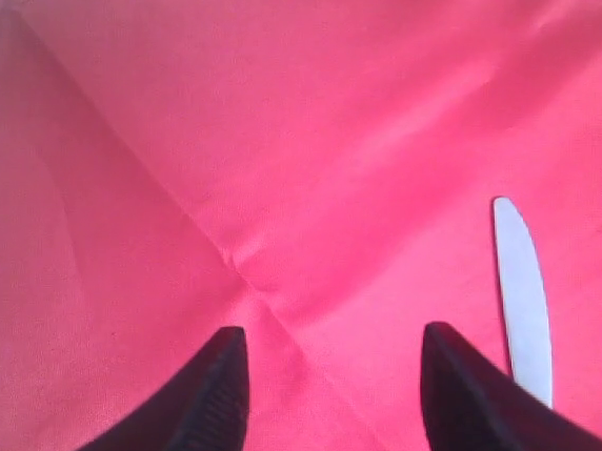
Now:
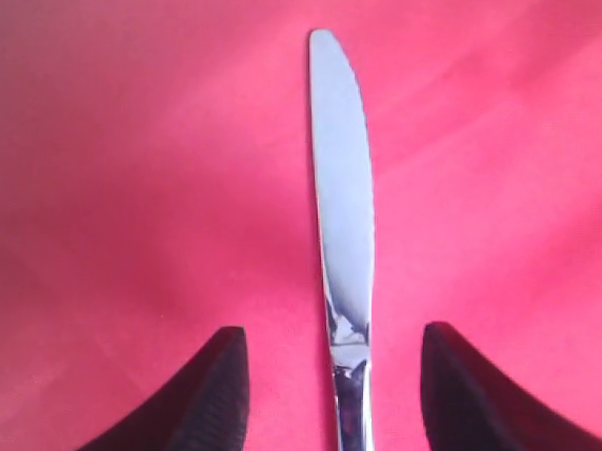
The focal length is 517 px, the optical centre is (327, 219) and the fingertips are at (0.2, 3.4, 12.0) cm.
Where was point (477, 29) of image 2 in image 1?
out of view
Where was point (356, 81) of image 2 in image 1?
[530, 234]
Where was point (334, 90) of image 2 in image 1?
[514, 241]
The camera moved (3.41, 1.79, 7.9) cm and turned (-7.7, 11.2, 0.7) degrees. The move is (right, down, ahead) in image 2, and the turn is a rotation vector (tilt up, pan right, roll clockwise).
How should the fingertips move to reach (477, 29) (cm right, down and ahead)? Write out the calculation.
Match in image 1: out of view, so can't triangulate
Depth by eye ≈ 17.0 cm
Right of the camera = (x - centre x) × depth / focal length = (477 - 327) × 17.0 / 517 = 4.9 cm
Down from the camera = (y - centre y) × depth / focal length = (29 - 219) × 17.0 / 517 = -6.2 cm
From the fingertips = (right, down, depth) - fingertips = (4.9, -6.2, 17.0) - (0.2, 3.4, 12.0) = (4.7, -9.6, 5.0) cm
Would closing now pinch that exact spot? no
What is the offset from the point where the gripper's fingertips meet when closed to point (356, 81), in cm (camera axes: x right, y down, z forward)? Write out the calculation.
Match in image 1: (530, 234)
Lens distortion: small
Without the rotation = (530, 234) rotated by (7.7, -11.2, -0.7) degrees = (421, 163)
Disparity in y = 163 - 81 = 82 px
Pixels from centre = 163 - 219 = -56 px
Depth = (focal length × move down - pixels from centre × move ahead) / disparity = (517 × 1.79 - (-56) × 7.9) / 82 = (925.43 - (-442.4)) / 82 = 1367.83 / 82 = 16.7 cm
Right of the camera = (x - centre x) × depth / focal length = (356 - 327) × 16.7 / 517 = 0.9 cm
Down from the camera = (y - centre y) × depth / focal length = (81 - 219) × 16.7 / 517 = -4.5 cm
From the fingertips = (right, down, depth) - fingertips = (0.9, -4.5, 16.7) - (0.2, 3.4, 12.0) = (0.7, -7.9, 4.7) cm
Would closing now pinch that exact spot? no
